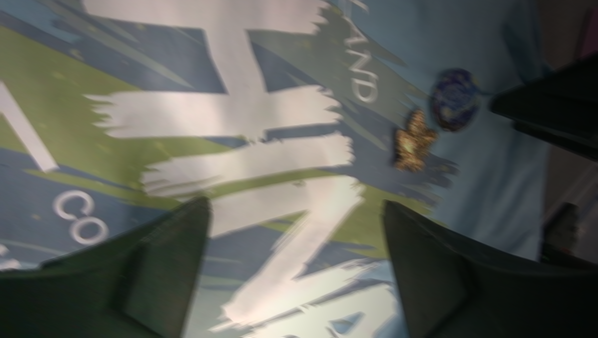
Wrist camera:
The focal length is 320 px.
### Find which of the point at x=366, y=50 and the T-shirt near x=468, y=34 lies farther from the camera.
The T-shirt near x=468, y=34.

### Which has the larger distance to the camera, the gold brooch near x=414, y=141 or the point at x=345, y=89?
The gold brooch near x=414, y=141.

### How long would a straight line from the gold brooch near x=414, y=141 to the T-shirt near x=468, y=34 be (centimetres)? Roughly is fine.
Around 9cm.

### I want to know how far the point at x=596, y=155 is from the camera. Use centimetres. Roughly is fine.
Around 24cm.

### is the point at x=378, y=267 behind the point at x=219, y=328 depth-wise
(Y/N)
Y.

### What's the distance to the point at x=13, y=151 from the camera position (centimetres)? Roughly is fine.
Around 11cm.

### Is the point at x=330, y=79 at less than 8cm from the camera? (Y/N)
N.

